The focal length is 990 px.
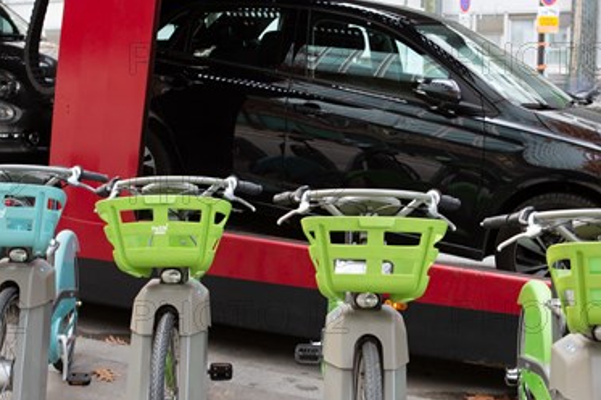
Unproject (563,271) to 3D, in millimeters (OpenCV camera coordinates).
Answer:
(855, 234, 3223)

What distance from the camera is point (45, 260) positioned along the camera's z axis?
14.5 feet

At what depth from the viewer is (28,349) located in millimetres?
4030

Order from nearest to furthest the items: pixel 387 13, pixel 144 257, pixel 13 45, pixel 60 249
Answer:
pixel 144 257 → pixel 60 249 → pixel 387 13 → pixel 13 45

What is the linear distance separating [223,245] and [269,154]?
964 mm

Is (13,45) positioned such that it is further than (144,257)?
Yes

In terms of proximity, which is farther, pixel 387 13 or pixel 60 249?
pixel 387 13

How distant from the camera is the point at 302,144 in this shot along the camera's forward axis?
6.21 m

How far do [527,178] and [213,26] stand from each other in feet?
8.05

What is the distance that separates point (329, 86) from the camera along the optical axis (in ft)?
20.3

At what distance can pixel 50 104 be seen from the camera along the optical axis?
23.3 ft

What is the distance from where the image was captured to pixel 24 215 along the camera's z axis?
3997 millimetres

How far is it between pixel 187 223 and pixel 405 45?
9.26ft

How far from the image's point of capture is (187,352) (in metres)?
3.67

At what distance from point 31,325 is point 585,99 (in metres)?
4.08

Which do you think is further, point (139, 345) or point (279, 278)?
point (279, 278)

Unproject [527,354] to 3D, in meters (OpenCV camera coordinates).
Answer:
(0.96, 0.65, 4.18)

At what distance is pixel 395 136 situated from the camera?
5.94 m

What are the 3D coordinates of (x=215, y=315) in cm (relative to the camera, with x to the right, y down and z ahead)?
(-49, 66, 567)

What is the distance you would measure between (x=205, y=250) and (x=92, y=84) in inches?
97.0

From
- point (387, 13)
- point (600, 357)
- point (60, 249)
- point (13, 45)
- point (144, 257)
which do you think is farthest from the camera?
point (13, 45)

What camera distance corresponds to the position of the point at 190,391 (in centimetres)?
367

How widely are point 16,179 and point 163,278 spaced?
1.25 m
